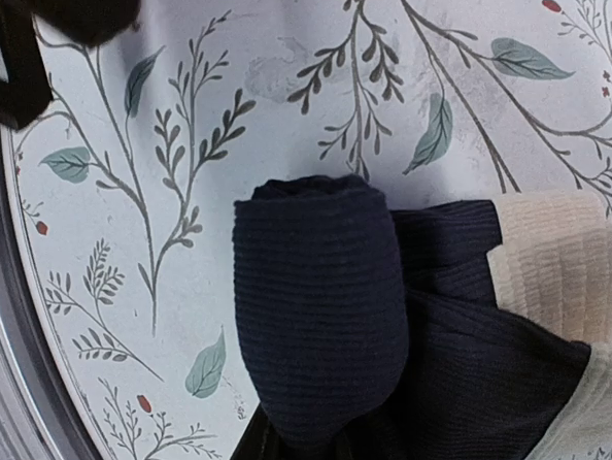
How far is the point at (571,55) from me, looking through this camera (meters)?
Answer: 0.087 meters
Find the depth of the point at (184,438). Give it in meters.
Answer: 0.119 meters
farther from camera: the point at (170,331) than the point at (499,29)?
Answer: yep
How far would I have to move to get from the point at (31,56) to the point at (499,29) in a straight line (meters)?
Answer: 0.147 meters
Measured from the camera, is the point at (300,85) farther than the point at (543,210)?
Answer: yep
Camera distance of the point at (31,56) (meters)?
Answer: 0.072 meters
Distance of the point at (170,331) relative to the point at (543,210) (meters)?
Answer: 0.122 meters
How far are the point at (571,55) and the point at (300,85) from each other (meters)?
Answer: 0.097 meters
